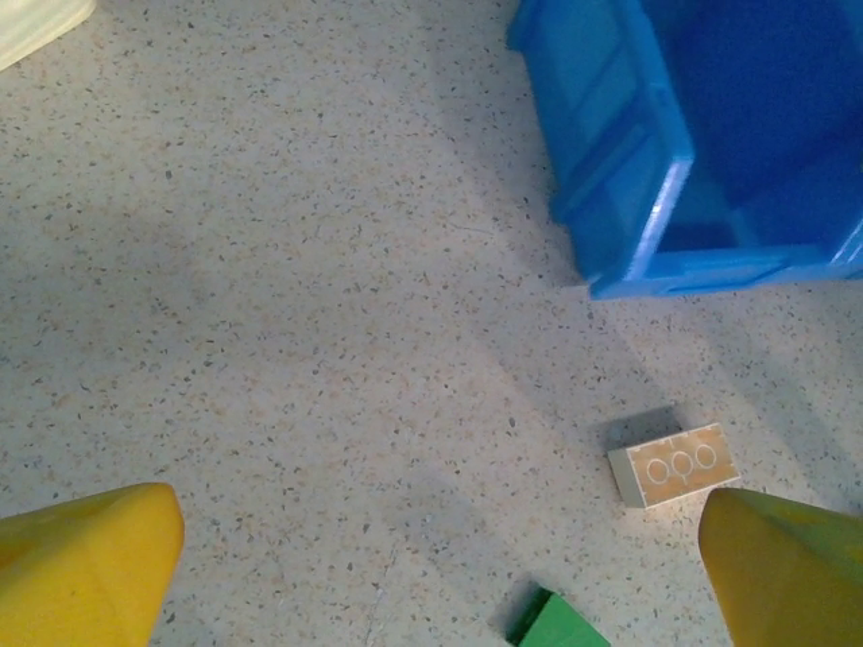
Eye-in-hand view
If the picture stays fixed, which way must the frame move to put the bright blue plastic bin at pixel (703, 120) in the centre, left or right?
[A] left [B] right

B

A scan reads the image's pixels row by row starting from the bottom. Which does it reach first, the green lego at pixel (549, 623) or the cream studded plastic brick at pixel (669, 468)?
[A] the green lego [B] the cream studded plastic brick

A

If the image were displayed upside down on a monitor, which of the cream studded plastic brick at pixel (669, 468) or the green lego at pixel (549, 623) would a viewer see further down the screen?
[A] the green lego [B] the cream studded plastic brick

B

Starting from the centre of the picture, which direction leads away from the cream studded plastic brick at pixel (669, 468), right or left?
[A] left [B] right

A

